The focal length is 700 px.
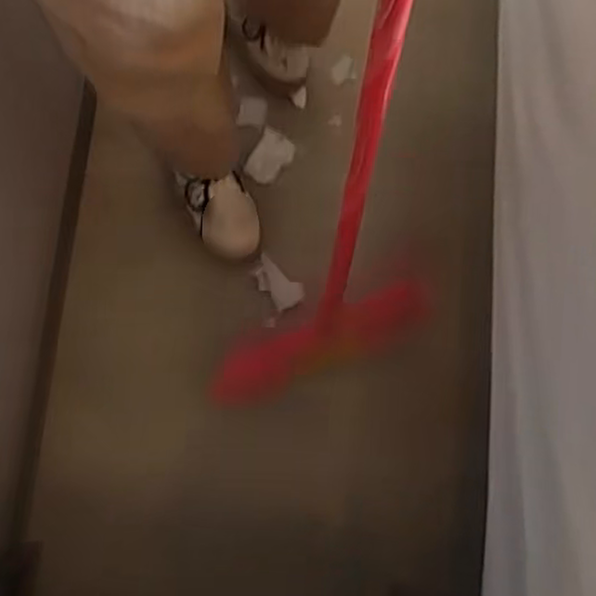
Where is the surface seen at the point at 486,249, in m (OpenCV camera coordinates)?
(0.286, -0.074, 1.069)

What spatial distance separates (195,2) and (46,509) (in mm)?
751

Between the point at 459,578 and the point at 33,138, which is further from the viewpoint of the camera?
the point at 459,578

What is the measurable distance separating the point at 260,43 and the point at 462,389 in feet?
2.059

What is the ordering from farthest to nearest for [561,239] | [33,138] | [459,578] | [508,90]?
[459,578], [33,138], [508,90], [561,239]

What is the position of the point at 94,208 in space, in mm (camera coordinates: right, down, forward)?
(-328, -144, 1114)

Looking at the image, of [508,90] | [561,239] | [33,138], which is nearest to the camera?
[561,239]

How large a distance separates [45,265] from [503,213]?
2.049 feet

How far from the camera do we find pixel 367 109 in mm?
541

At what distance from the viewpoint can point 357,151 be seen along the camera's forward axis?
587mm

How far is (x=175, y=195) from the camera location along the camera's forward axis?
117.8cm

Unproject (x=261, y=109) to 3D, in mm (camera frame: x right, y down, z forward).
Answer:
(-59, -306, 1126)

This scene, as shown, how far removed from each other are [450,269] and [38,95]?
2.096 ft

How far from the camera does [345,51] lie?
3.788ft

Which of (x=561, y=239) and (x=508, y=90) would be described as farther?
(x=508, y=90)

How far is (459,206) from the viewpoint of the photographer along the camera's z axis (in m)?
1.052

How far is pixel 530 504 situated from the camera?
633 millimetres

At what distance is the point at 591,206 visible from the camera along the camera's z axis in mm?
570

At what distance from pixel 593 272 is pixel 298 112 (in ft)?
2.257

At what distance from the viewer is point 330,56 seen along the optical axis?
1149 mm

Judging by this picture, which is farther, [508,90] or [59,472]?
[59,472]

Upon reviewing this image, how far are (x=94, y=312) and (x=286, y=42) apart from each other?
1.687 feet

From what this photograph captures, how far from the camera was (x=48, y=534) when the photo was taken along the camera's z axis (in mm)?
1008
